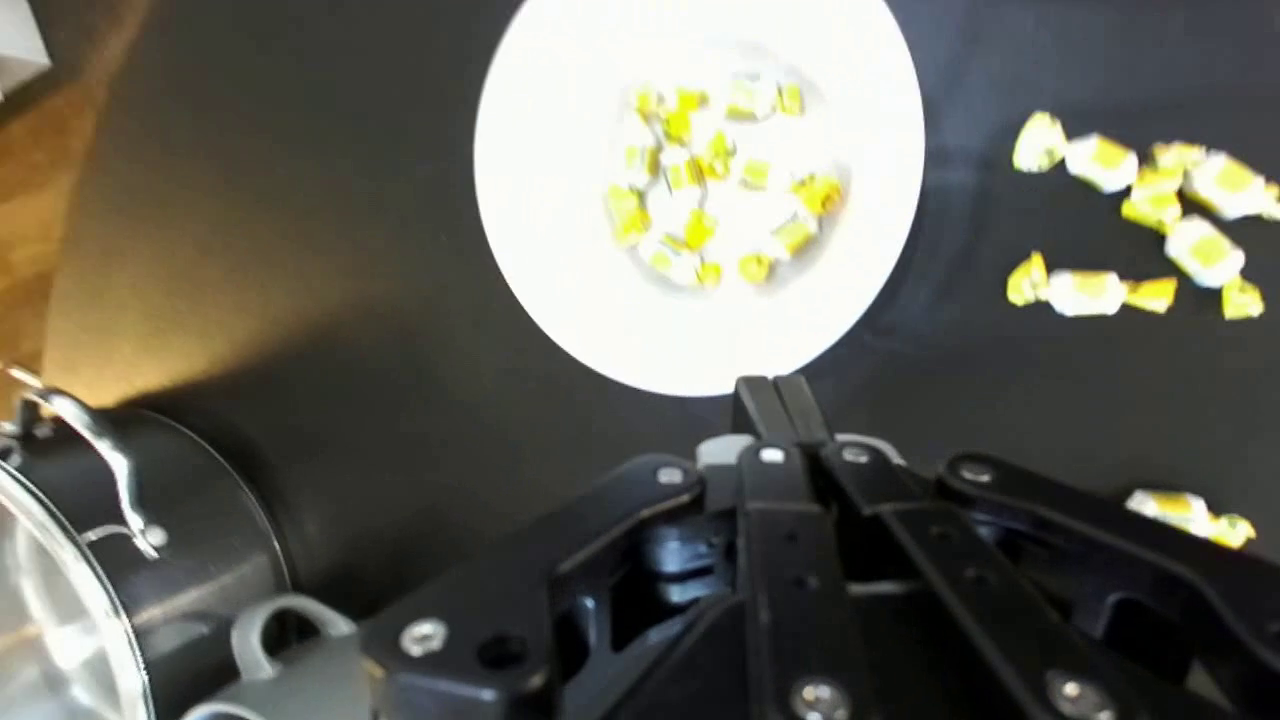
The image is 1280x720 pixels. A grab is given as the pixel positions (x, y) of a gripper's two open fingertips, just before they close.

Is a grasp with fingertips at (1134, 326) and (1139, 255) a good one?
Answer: Yes

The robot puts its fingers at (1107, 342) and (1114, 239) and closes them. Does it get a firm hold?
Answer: Yes

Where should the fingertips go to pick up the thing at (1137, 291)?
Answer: [[1070, 340], [1097, 243]]

